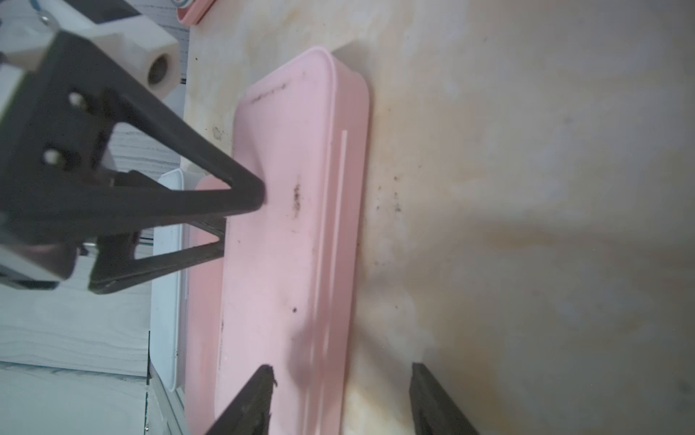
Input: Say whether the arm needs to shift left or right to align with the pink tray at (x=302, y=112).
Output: Left, I think.
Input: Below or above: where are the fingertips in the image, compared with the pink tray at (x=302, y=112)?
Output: The fingertips appear below the pink tray at (x=302, y=112) in the image.
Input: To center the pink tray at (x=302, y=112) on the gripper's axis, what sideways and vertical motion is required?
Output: It's 0.018 meters to the left and 0.082 meters up in the gripper's frame.
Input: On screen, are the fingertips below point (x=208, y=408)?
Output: No.
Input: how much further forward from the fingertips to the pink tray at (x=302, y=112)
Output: 0.049 meters in the pointing direction.
